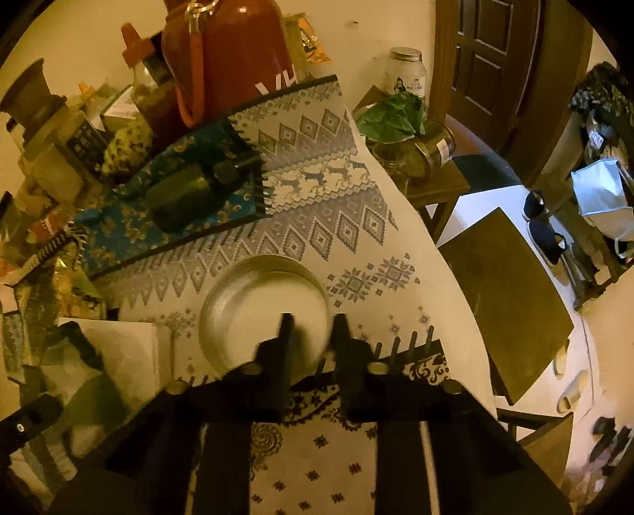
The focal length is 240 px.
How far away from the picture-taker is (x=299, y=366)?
111 mm

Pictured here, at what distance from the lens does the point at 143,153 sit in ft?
0.645

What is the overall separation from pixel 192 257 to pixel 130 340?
73 millimetres

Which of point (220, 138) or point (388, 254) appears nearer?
point (388, 254)

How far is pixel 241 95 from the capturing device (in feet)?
0.473

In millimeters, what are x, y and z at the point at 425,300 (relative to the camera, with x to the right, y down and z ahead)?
(62, 21, 119)

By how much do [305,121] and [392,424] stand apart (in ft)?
0.587

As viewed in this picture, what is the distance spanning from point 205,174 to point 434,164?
1.387ft

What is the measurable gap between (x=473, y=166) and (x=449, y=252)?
95.8 cm

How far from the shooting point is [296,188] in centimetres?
17.1

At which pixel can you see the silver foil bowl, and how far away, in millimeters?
(258, 305), 129 millimeters

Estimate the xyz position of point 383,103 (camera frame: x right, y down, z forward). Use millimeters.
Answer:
(134, -289, 363)

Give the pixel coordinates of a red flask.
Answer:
(237, 52)

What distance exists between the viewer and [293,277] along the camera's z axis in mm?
131

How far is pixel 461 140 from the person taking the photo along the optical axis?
3.512ft

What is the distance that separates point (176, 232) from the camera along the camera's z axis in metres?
0.170

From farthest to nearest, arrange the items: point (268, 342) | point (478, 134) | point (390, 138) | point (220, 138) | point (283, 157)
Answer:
point (478, 134) > point (390, 138) > point (283, 157) > point (220, 138) > point (268, 342)

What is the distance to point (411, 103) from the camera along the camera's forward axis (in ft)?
1.128

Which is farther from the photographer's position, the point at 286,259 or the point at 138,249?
the point at 138,249
